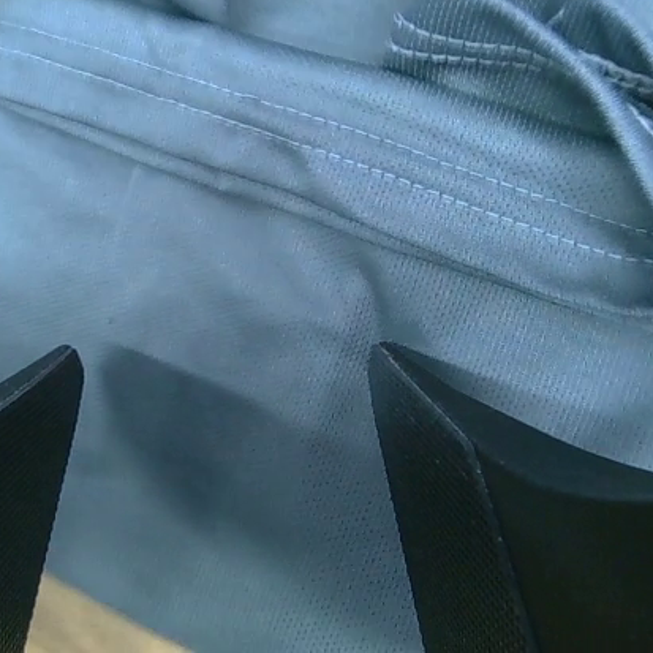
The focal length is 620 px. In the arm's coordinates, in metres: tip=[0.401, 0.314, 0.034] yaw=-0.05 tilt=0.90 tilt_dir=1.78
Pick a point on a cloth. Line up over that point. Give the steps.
Cloth: pixel (204, 139)
Going straight down, the gripper lands at: (229, 355)
Error right in the image ≈ -0.003 m
Error up in the image ≈ 0.052 m
Image right, in the arm's axes = (cos(yaw), sin(yaw)) = (cos(-0.05), sin(-0.05)) = (0.999, -0.050)
Image up, in the arm's axes = (-sin(yaw), cos(yaw)) = (0.050, 0.999)
Move = error right × image right + error up × image up = -0.003 × (0.999, -0.050) + 0.052 × (0.050, 0.999) = (0.000, 0.052) m
Goal = tip + move = (0.401, 0.314) + (0.000, 0.052) = (0.401, 0.366) m
Distance to move = √(0.000² + 0.052²) = 0.052 m
Lined up to begin with (within 0.02 m)? 0.052 ≥ 0.02, so no
